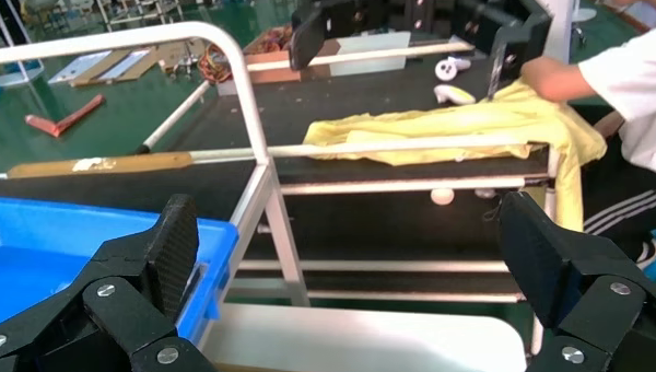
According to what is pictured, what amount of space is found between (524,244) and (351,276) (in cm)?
143.4

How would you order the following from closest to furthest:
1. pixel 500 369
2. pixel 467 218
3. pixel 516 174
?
1. pixel 500 369
2. pixel 516 174
3. pixel 467 218

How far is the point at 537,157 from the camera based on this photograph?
1023 mm

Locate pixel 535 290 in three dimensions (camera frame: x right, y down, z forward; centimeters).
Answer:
(5.9, 3.0, 13.7)

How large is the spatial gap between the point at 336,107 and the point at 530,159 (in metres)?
0.634

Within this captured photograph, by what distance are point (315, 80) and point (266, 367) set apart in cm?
122.1

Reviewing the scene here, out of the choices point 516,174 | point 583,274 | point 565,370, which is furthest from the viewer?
point 516,174

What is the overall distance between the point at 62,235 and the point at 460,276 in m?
1.184

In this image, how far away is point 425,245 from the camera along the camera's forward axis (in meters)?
1.561

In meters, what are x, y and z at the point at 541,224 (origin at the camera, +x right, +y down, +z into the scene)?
(0.061, 0.011, 0.137)

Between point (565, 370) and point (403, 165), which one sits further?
point (403, 165)

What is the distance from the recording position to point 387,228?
1598 mm

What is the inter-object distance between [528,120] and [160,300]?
1.060 metres

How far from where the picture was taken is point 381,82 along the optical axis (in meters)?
1.596

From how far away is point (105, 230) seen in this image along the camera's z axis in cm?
57.0

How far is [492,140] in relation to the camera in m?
1.025

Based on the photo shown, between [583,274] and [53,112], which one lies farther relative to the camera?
[53,112]

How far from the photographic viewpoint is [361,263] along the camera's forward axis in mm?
1562

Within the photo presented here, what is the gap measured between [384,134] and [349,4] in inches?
32.44

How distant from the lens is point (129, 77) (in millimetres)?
5018

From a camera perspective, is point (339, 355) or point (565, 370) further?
point (339, 355)

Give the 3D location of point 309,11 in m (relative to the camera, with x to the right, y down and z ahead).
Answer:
(-0.012, -0.112, 0.304)

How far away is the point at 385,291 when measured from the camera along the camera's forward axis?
4.901ft
